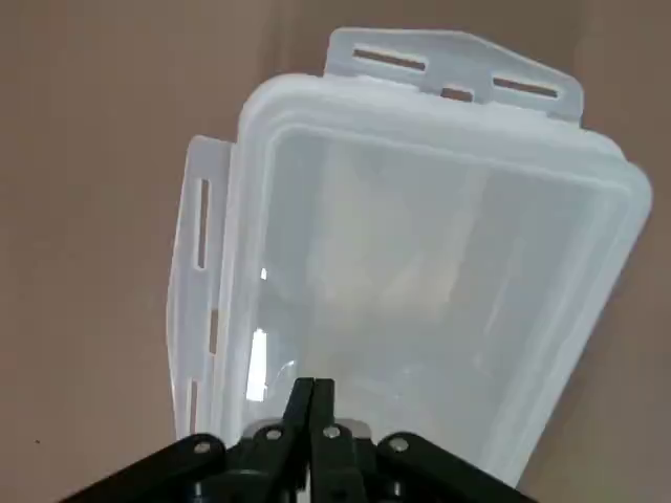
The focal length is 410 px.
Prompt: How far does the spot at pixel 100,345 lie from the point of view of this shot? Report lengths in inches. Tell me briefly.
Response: The camera is separated from the spot at pixel 100,345 by 12.2 inches.

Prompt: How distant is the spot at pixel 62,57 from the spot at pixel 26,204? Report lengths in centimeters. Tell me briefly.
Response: distance from the spot at pixel 26,204 to the spot at pixel 62,57 is roughly 10.0 centimeters

